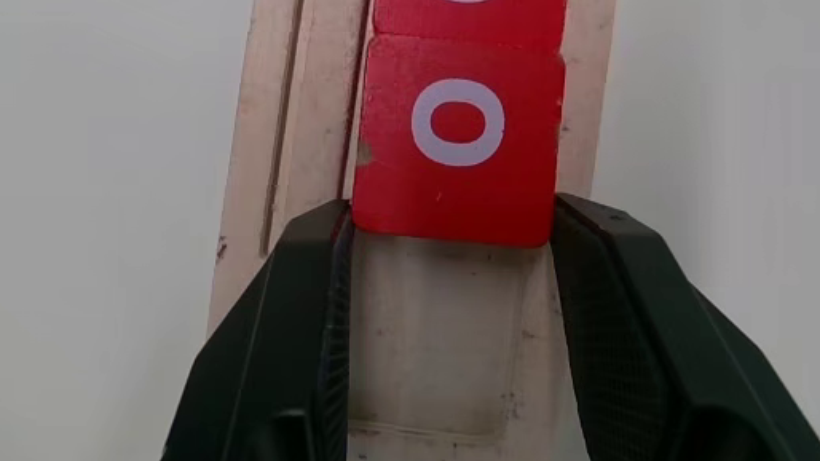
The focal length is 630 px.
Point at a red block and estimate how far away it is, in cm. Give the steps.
Location: (460, 128)
Endpoints: (361, 131), (556, 151)
Span in the image = sqrt((556 - 361)**2 + (151 - 131)**2) = 196 px
True span ~ 2.9 cm
Distance from the camera = focal length * true span / span in the image = 630 * 2.9 / 196 = 9.3 cm
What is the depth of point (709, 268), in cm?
12.8
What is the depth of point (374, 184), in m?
0.093
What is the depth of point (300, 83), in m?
0.114
